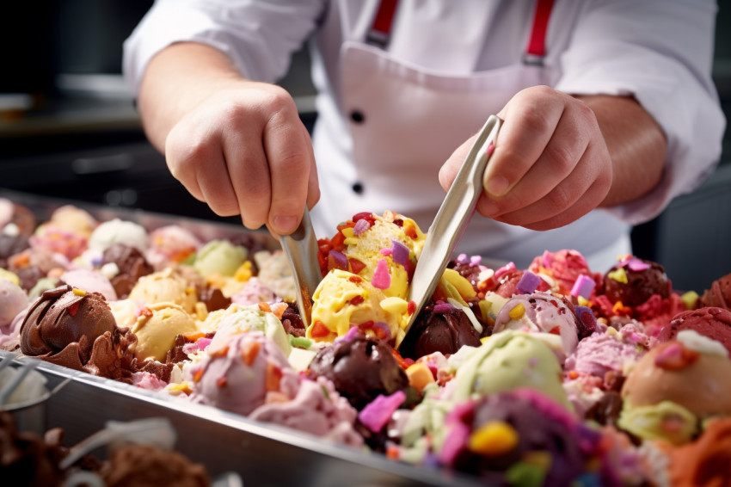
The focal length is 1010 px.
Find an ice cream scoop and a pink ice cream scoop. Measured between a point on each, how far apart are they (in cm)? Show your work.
Ice cream scoop: pixel (511, 367), depth ≈ 56.7 cm
Pink ice cream scoop: pixel (244, 375), depth ≈ 57.6 cm
Offset in the image plane ≈ 15.1 cm
Depth offset = 57.6 - 56.7 = 0.9 cm
Total distance = √(offset in the image plane² + depth offset²) = √(15.1² + 0.9²) = 15.1 cm
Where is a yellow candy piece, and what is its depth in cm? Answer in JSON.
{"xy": [494, 439], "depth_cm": 49.1}
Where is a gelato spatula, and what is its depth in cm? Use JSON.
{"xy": [451, 218], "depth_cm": 68.3}
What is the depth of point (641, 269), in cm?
79.6
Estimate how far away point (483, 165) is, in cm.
65.1
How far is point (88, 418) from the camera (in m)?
0.604
